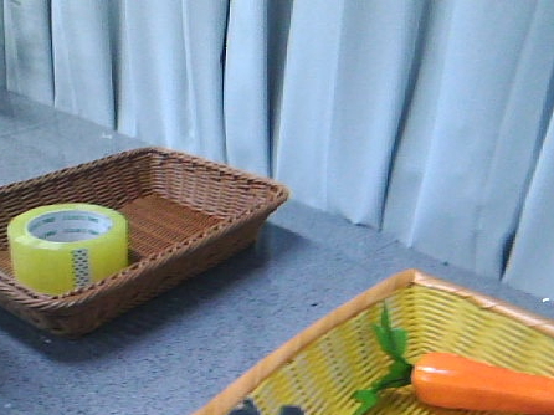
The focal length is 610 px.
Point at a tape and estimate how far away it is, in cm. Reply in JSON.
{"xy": [65, 245], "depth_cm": 55.0}
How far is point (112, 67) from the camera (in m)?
1.014
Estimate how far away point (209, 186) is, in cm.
75.1
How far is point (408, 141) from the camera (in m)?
0.714
